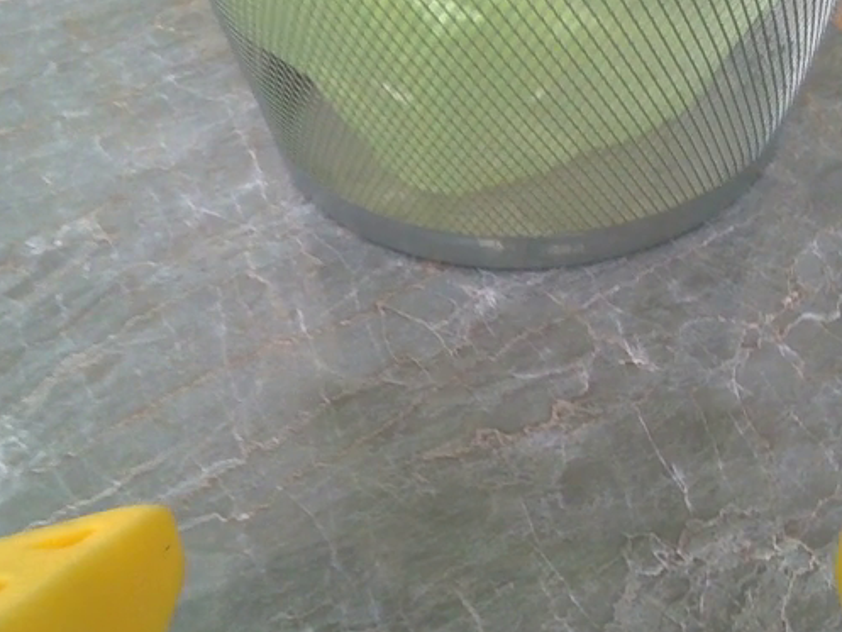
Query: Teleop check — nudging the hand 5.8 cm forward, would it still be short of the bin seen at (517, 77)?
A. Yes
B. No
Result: A. Yes
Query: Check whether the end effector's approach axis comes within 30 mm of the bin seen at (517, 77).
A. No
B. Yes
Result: A. No
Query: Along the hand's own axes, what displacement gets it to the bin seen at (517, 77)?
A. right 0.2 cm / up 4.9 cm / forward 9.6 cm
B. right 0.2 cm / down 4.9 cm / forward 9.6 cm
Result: A. right 0.2 cm / up 4.9 cm / forward 9.6 cm
